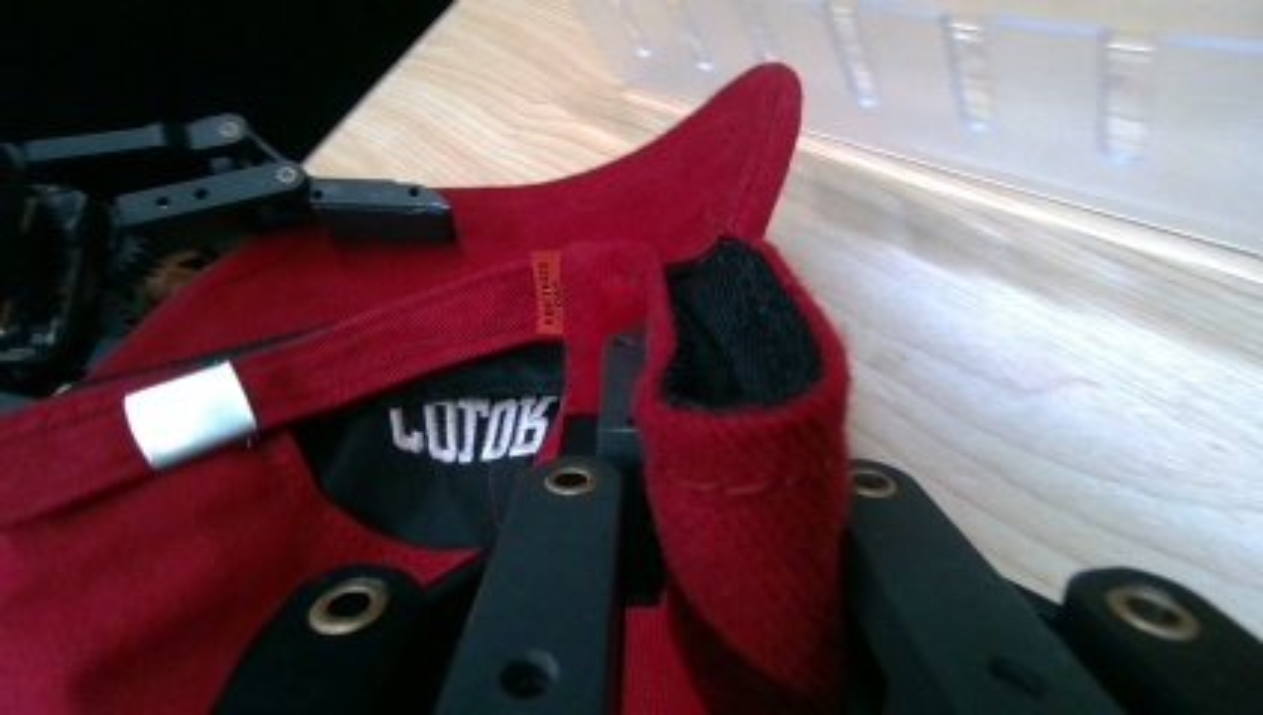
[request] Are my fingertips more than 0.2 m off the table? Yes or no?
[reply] no
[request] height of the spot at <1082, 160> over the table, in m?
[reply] 0.023 m
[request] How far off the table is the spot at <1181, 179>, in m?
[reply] 0.024 m
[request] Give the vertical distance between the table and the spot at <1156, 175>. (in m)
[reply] 0.023 m
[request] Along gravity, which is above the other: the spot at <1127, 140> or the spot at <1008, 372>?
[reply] the spot at <1127, 140>
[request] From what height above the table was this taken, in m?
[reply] 0.196 m
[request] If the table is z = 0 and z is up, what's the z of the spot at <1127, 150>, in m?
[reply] 0.030 m
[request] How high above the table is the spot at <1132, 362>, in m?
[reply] 0.000 m
